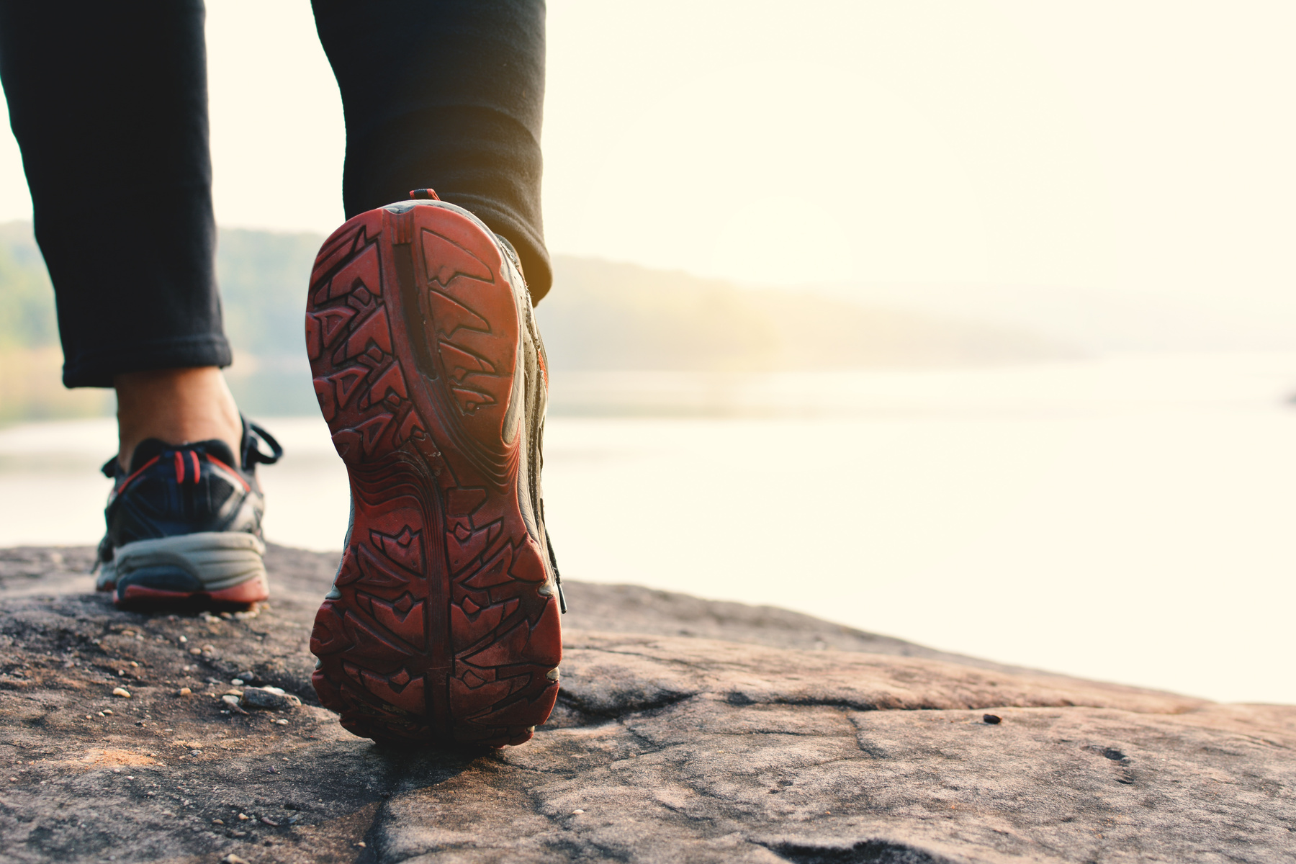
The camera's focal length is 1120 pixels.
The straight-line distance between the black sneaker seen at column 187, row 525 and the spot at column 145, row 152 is 0.19 m.
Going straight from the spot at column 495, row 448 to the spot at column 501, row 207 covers 0.12 m.
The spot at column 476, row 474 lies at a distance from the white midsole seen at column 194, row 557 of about 0.26 m.
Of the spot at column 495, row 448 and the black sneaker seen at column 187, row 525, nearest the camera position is the spot at column 495, row 448.
